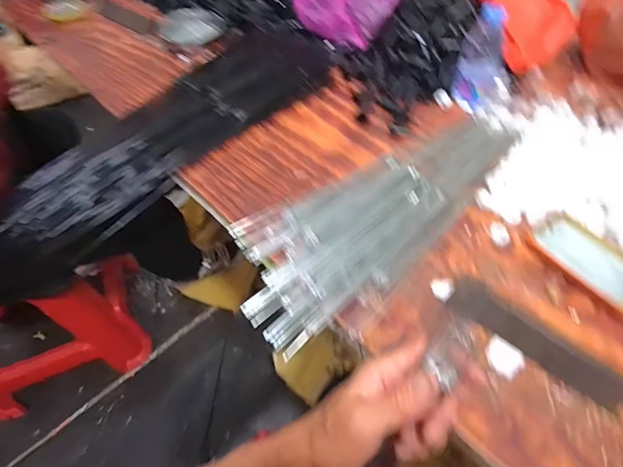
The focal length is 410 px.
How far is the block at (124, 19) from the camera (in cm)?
89.2
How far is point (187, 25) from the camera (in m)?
0.849
